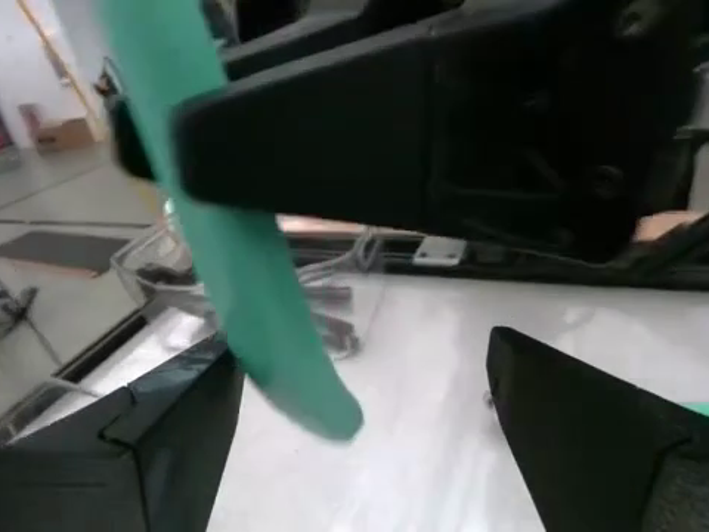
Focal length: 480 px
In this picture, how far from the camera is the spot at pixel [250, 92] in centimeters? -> 6.1 cm
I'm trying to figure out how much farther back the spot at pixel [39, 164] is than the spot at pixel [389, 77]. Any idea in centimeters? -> 484.0 cm
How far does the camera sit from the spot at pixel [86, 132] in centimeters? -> 516.5 cm
